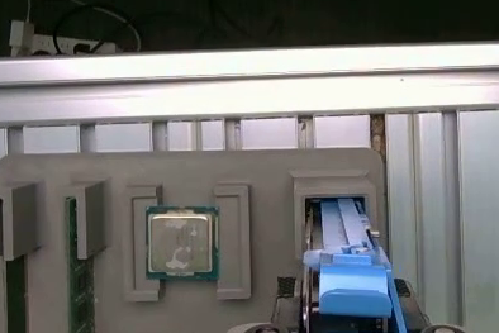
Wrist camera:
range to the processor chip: 10.0 inches
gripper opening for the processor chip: 1.4 inches
